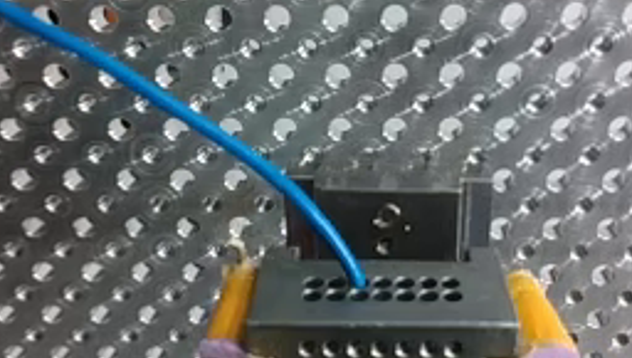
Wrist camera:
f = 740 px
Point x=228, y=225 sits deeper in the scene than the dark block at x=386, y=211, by 15.7 cm.
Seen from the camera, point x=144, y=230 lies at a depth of 29.6 cm.
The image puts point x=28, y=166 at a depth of 28.8 cm.
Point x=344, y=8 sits 25.1 cm from the camera.
